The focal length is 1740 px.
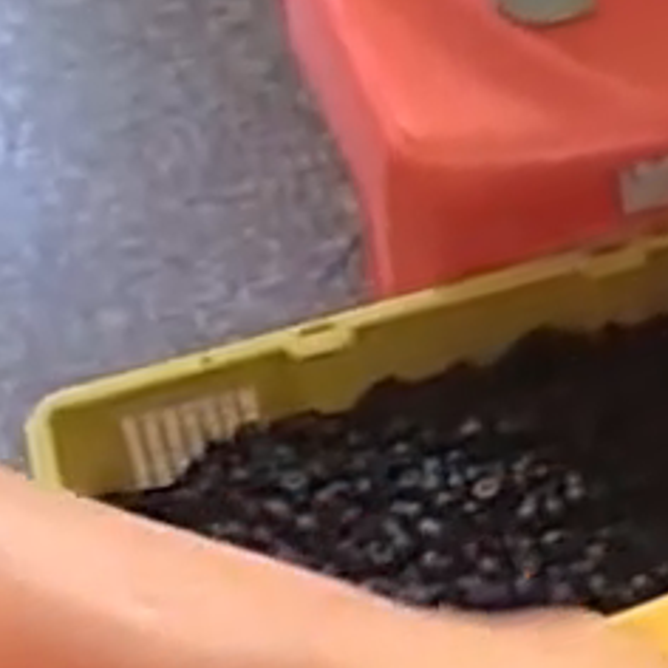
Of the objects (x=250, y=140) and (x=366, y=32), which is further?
(x=250, y=140)

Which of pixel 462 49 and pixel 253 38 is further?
pixel 253 38

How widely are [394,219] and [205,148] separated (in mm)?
494

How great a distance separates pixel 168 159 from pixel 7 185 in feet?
0.413

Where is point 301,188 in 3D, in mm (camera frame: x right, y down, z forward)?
(-25, -112, 1337)

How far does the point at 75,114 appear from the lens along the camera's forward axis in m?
1.431

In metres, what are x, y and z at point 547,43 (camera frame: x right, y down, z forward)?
(0.120, -0.164, 0.971)

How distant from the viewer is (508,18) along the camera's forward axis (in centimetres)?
98.8

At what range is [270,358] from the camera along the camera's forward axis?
919 millimetres

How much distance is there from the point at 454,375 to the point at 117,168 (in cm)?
48.4

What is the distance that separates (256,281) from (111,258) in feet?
0.410

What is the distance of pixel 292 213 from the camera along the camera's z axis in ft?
4.264

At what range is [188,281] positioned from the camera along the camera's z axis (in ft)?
4.359

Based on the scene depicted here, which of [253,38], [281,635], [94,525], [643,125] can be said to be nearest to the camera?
[281,635]

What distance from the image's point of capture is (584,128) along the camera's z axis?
0.918m

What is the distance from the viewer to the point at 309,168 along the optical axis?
4.474ft

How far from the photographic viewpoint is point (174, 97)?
1.422 m

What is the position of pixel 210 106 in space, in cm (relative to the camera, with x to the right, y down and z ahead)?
(-9.9, -18.4, 140.4)

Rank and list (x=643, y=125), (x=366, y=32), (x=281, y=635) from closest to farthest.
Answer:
1. (x=281, y=635)
2. (x=643, y=125)
3. (x=366, y=32)

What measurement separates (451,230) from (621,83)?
12.2 centimetres

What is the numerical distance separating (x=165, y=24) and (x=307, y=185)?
0.247 meters

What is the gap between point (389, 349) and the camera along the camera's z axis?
0.943 meters
